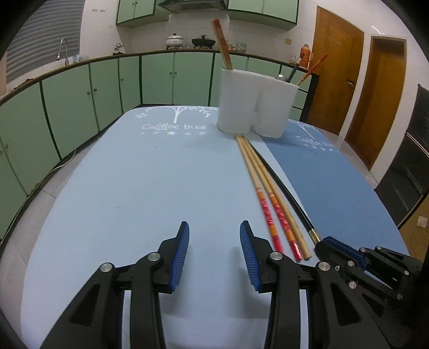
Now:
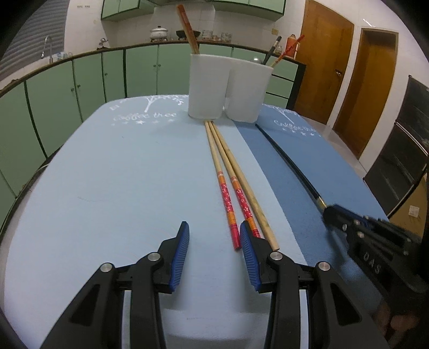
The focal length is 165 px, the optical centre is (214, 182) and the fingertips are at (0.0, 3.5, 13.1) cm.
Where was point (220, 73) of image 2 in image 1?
[251, 90]
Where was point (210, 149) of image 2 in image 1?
[245, 165]
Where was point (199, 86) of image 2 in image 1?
[231, 101]
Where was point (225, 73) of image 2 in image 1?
[255, 89]
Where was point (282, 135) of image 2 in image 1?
[304, 150]
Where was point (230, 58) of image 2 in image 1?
[259, 74]
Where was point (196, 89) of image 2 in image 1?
[227, 104]
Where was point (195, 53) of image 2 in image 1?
[228, 68]
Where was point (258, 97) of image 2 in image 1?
[285, 113]
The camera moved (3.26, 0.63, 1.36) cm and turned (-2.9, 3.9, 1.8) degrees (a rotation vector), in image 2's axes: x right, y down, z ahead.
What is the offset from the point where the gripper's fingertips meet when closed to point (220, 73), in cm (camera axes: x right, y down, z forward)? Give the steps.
Same point in image 1: (251, 90)
Lens distortion: too large to triangulate
Depth: about 23.2 cm
Right of the camera: about 1.0 cm
Down from the camera: about -18.3 cm
Offset = (right, down, depth) - fingertips = (1.0, -18.3, 23.2) - (0.0, 3.5, 13.1) = (1.0, -21.8, 10.1) cm
Would the fingertips close on that exact spot? no
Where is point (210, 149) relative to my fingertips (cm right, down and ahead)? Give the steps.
Same point in image 1: (245, 165)
Lens distortion: small
Corrected for the turn = (245, 165) rotated by (2.9, -3.9, -1.8) degrees = (233, 156)
Disparity in x = 233 - 210 = 23 px
Pixels from centre = 233 - 214 = 19 px
Depth = (focal length * move right - pixels from centre * move ahead) / disparity = (165 * 3.26 - 19 * 1.36) / 23 = (537.9 - 25.84) / 23 = 512.06 / 23 = 22.3 cm
Right of the camera = (x - centre x) * depth / focal length = (210 - 214) * 22.3 / 165 = -0.5 cm
Down from the camera = (y - centre y) * depth / focal length = (149 - 182) * 22.3 / 165 = -4.5 cm
Offset = (right, down, depth) - fingertips = (-0.5, -4.5, 22.3) - (0.0, 3.5, 13.1) = (-0.5, -8.0, 9.2) cm
Would the fingertips close on that exact spot? no
